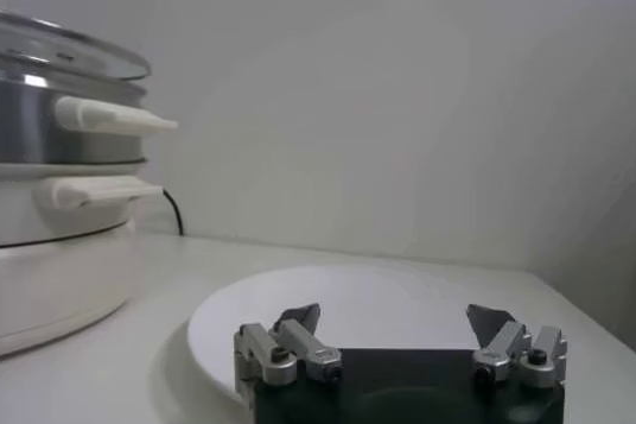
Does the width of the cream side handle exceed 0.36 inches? yes
